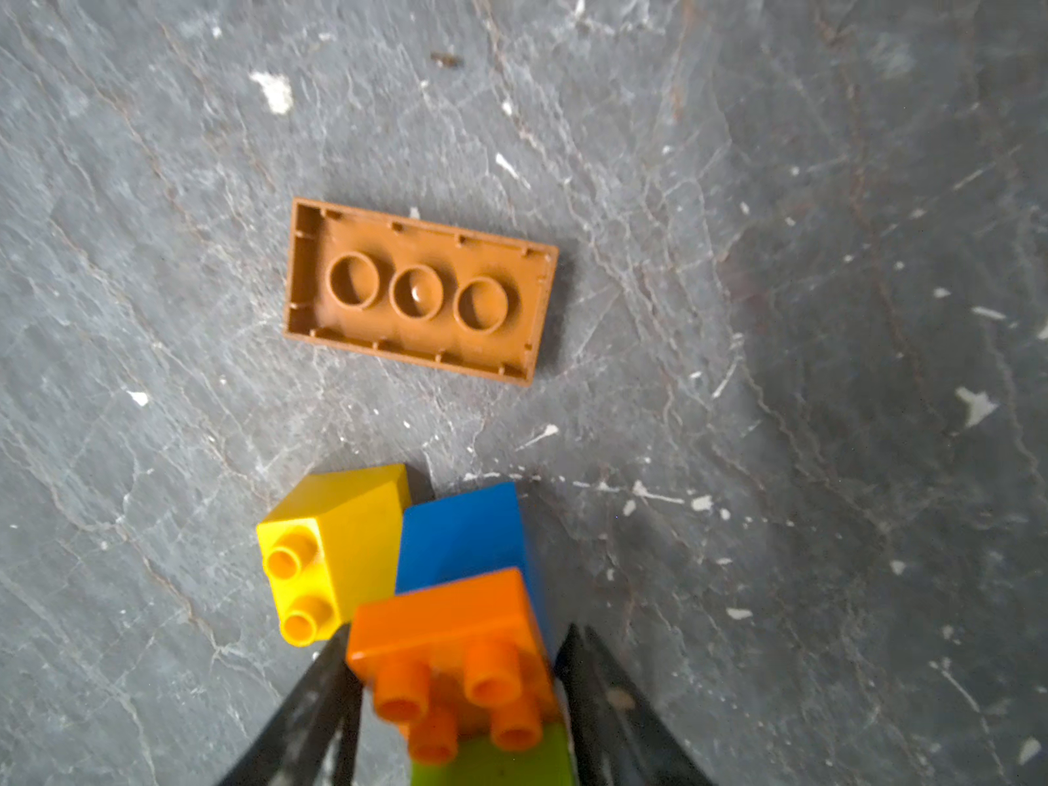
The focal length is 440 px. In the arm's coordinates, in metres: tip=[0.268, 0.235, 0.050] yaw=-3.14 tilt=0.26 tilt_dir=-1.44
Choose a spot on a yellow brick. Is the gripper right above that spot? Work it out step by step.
Yellow brick: at (329, 536)
Where the gripper would land: (472, 646)
Offset right in the picture ≈ -0.036 m
Offset up in the picture ≈ 0.015 m
Picture right, in the arm's axes = (cos(yaw), sin(yaw)) = (cos(-3.14), sin(-3.14)) = (-1.000, -0.002)
Picture up, in the arm's axes = (-sin(yaw), cos(yaw)) = (0.002, -1.000)
Move = offset right × picture right + offset up × picture up = -0.036 × (-1.000, -0.002) + 0.015 × (0.002, -1.000) = (0.036, -0.015) m
Target = tip + move = (0.268, 0.235) + (0.036, -0.015) = (0.304, 0.220) m
Distance to move = √(0.036² + (-0.015)²) = 0.039 m
Lined up (within 0.02 m)? 0.039 ≥ 0.02, so no
